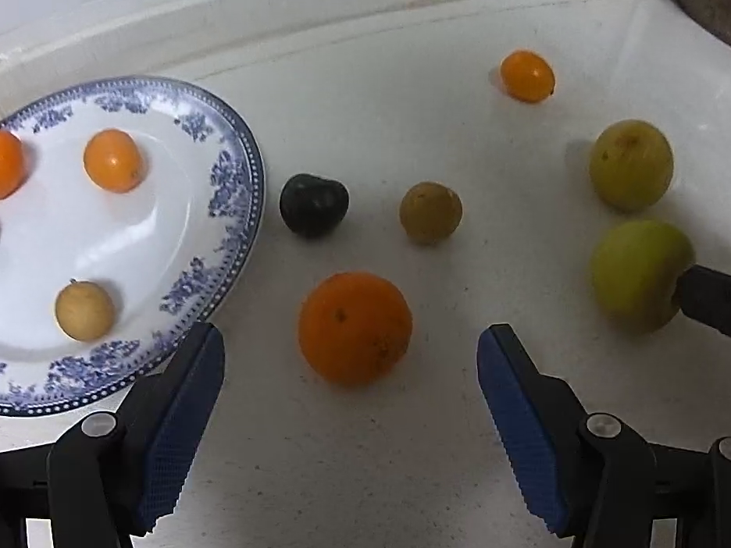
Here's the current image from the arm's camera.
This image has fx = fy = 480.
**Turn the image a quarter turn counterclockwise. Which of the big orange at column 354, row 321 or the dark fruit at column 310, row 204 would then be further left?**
the dark fruit

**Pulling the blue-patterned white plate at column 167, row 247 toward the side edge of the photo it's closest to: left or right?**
left

